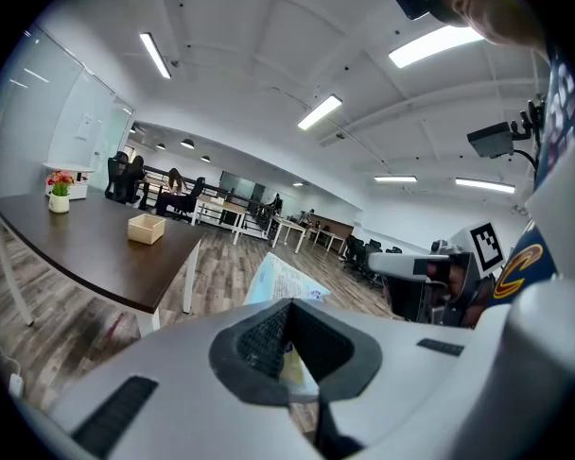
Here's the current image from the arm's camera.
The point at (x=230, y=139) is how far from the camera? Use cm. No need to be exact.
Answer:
Approximately 308 cm
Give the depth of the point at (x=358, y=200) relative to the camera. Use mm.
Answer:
Approximately 4939 mm
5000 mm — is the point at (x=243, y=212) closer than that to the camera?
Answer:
Yes
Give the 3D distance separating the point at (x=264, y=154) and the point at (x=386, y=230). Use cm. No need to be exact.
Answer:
Approximately 447 cm
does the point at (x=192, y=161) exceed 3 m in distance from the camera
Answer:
Yes
